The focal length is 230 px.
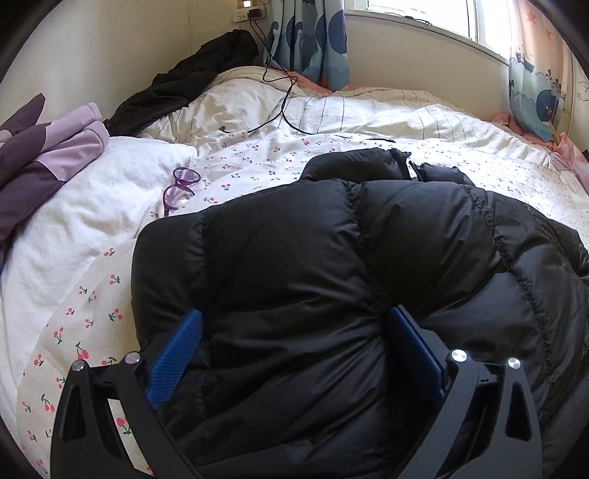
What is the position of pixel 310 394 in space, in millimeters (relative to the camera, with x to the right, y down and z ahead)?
(6, 59, 78)

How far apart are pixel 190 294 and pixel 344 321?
7.8cm

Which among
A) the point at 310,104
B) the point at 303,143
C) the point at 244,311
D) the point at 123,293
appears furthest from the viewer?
the point at 310,104

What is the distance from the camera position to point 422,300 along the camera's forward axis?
0.352ft

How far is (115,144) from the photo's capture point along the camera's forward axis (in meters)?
0.283

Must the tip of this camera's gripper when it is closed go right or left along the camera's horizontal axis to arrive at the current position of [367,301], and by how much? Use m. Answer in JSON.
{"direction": "right", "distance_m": 0.036}

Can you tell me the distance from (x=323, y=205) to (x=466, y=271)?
92mm

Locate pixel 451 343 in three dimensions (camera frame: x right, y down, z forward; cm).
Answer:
(8.0, 4.9, 8.8)

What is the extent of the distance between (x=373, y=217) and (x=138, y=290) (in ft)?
0.469

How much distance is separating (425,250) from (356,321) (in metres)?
0.055

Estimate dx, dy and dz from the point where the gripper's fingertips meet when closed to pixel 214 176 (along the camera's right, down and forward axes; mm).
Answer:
(-131, -152, 215)

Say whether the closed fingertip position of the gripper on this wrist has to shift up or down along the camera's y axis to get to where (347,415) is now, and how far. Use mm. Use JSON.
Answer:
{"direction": "down", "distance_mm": 35}

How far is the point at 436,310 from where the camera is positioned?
4.08 inches

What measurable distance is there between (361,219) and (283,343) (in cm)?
7.9

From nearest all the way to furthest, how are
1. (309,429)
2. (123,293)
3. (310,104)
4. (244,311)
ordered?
(309,429) < (244,311) < (123,293) < (310,104)

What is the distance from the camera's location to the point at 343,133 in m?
0.490

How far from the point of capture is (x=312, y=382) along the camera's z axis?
0.081 metres

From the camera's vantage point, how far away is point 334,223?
117 millimetres

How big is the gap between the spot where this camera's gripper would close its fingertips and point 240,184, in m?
0.244

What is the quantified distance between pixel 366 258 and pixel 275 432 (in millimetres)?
96

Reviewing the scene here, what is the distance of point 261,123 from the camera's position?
526mm

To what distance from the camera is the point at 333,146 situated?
1.428ft

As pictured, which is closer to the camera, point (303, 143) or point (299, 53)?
point (303, 143)

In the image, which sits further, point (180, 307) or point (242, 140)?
point (242, 140)

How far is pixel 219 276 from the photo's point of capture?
11.1cm

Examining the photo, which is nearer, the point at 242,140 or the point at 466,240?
the point at 466,240

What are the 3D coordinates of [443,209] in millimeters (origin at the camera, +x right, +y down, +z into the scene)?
(93, -24, 119)
